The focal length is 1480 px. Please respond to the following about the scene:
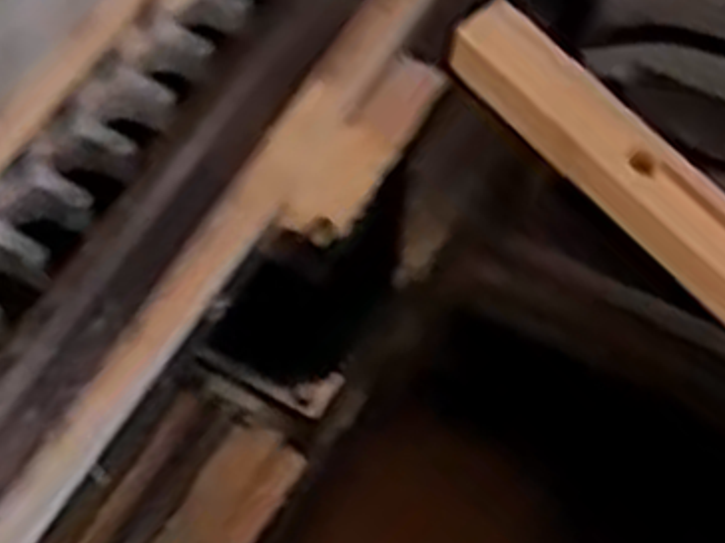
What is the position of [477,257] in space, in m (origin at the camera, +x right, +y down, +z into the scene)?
(0.102, -0.012, 1.336)

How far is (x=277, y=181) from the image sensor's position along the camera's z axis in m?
0.813

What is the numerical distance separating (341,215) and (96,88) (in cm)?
23.7

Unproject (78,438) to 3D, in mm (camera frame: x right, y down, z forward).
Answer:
(-139, 82, 715)

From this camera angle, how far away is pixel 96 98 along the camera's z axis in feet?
2.093

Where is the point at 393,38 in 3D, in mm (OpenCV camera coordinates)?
(18, -138, 876)

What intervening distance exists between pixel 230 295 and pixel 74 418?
0.113 meters

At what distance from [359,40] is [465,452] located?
1143mm

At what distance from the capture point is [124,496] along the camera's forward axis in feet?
3.370

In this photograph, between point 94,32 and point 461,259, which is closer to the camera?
point 94,32

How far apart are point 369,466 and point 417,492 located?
71 mm

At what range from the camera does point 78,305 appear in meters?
0.576

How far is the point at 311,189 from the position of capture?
83.0 centimetres

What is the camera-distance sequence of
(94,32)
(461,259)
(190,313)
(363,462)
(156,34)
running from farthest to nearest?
(363,462) > (461,259) > (190,313) > (156,34) > (94,32)

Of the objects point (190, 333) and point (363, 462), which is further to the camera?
point (363, 462)

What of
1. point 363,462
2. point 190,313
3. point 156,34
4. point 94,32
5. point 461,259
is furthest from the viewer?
point 363,462

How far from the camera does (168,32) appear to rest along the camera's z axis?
673 mm

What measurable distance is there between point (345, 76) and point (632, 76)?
3.420 feet

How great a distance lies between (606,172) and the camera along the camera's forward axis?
0.543m

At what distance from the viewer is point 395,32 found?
2.883 ft

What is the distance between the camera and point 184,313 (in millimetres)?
756

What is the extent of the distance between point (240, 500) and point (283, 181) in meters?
0.319

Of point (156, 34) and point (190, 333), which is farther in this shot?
point (190, 333)
